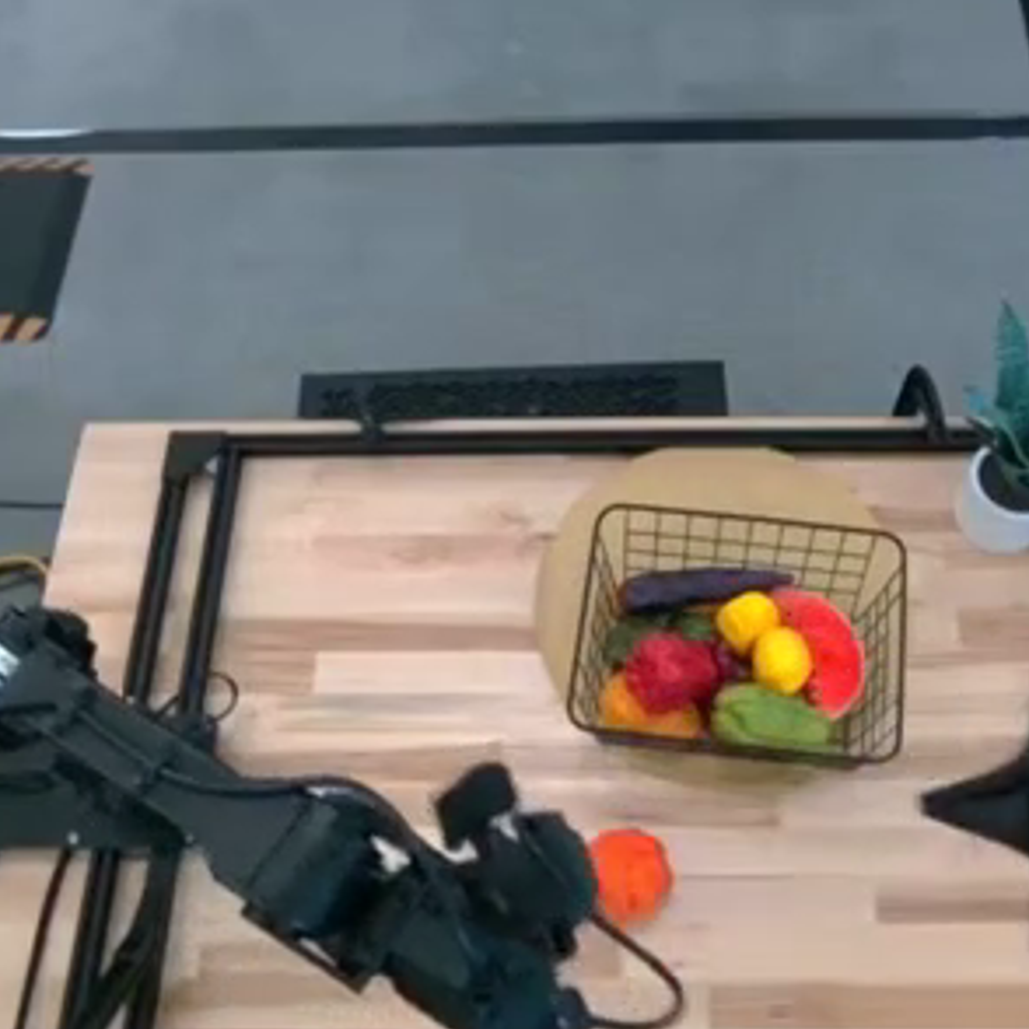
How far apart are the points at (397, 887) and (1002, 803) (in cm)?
32.0
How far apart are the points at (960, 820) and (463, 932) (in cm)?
27.3
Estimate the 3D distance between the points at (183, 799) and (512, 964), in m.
0.191
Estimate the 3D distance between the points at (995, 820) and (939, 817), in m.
0.041
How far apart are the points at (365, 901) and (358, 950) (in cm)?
4.6
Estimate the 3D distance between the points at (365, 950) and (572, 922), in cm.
19.1
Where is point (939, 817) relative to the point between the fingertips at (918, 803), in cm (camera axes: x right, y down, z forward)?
0.9, 0.6, -1.0
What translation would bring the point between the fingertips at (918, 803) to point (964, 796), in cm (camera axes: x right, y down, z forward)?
2.1, -0.7, -1.7
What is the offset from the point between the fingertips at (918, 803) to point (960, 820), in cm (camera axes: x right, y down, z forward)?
1.7, 0.6, -2.2
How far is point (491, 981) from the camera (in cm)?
55.6
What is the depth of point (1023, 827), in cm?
55.9
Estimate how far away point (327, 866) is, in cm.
55.9
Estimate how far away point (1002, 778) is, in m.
0.597
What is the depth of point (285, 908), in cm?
54.8
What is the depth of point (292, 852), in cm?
55.9
